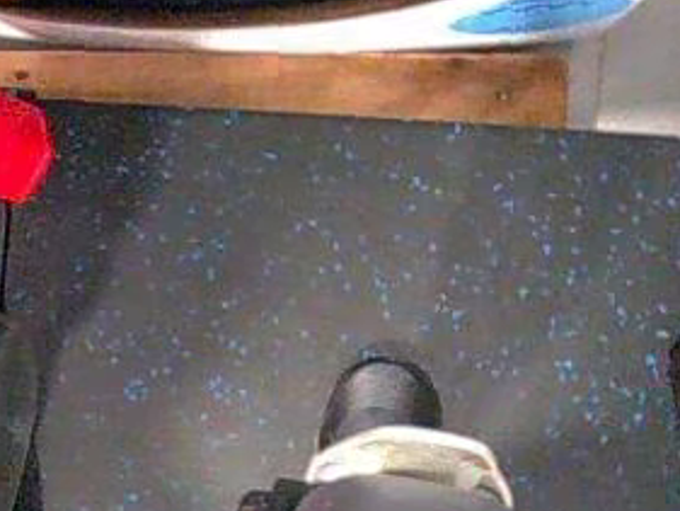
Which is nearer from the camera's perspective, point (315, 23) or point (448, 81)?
point (315, 23)

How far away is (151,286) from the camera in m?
0.626

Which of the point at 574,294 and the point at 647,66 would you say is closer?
the point at 574,294

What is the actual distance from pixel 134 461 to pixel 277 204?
190 mm

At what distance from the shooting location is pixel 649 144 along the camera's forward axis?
633 millimetres

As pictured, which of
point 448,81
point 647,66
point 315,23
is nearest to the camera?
point 315,23

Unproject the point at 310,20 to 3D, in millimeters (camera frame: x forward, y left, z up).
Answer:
(593, 19, 137)

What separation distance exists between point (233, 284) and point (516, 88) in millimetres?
239

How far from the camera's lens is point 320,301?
625mm

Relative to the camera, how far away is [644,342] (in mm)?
624

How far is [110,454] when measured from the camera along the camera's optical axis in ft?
2.029

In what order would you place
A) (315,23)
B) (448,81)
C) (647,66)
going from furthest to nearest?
1. (647,66)
2. (448,81)
3. (315,23)

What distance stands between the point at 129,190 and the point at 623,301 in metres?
0.316

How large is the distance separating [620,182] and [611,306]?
0.075 m

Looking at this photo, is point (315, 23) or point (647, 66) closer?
point (315, 23)

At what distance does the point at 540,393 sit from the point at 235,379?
0.189 meters

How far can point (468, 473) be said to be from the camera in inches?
11.47

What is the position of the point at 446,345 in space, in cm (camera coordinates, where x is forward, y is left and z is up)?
(62.3, -6.5, -5.7)

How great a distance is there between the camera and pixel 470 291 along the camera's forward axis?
625 millimetres

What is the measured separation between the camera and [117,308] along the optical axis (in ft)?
2.051

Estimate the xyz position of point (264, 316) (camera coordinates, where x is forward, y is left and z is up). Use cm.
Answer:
(62.4, 4.8, -3.9)

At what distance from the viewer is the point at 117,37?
25.93 inches

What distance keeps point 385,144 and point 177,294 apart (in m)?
0.162
